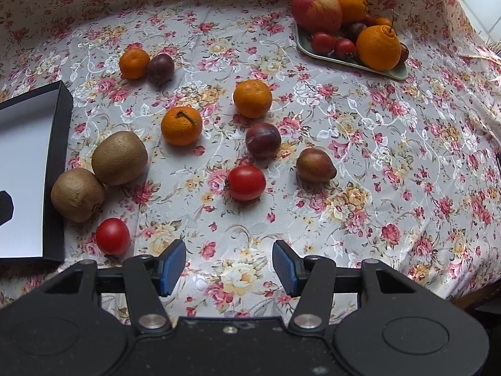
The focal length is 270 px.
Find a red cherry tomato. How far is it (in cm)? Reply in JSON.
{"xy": [245, 180], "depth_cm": 23.5}
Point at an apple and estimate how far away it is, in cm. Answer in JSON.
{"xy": [316, 9], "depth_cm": 28.3}
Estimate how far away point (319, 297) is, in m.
0.07
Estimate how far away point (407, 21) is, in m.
0.35
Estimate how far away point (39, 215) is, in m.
0.24
